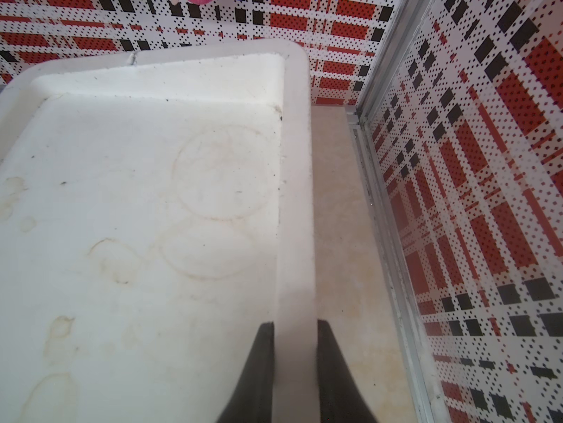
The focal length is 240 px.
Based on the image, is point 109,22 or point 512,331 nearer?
point 512,331

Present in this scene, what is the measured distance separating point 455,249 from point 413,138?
0.20m

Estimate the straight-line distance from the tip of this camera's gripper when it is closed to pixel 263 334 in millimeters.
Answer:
18

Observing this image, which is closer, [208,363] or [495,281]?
[208,363]

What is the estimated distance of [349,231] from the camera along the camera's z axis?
434 millimetres

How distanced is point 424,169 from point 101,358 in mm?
470

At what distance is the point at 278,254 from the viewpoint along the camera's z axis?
0.10m

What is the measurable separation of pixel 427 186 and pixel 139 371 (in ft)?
1.48

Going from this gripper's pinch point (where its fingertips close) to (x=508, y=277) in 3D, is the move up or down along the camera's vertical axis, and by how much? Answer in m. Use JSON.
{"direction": "down", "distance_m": 0.024}

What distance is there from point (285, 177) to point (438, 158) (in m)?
0.37

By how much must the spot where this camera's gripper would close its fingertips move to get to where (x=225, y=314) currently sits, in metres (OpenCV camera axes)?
(-0.030, -0.004, 0.018)

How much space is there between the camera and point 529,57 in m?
0.24

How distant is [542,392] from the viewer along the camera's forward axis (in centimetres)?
24.4

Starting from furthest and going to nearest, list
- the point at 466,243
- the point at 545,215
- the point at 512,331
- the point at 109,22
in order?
the point at 109,22, the point at 466,243, the point at 512,331, the point at 545,215

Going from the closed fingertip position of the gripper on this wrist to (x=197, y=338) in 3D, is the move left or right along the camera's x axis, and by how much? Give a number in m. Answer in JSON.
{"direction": "left", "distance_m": 0.042}

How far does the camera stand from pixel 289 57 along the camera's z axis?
0.467ft

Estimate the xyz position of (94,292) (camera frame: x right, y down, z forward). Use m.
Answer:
(-0.091, 0.036, 0.118)

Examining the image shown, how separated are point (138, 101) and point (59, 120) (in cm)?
5.4

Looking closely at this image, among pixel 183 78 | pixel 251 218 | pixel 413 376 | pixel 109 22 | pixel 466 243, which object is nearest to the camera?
pixel 251 218

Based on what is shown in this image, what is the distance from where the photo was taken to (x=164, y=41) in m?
0.45

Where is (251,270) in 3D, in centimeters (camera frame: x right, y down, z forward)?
(-1.5, 2.8, 12.0)

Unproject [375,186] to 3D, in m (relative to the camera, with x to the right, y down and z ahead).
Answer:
(0.204, -0.050, 0.503)

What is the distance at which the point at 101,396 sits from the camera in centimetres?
10.2

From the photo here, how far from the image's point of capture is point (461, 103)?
330 mm

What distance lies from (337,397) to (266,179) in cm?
10.4

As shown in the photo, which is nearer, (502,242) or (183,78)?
(183,78)

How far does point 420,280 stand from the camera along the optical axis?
430mm
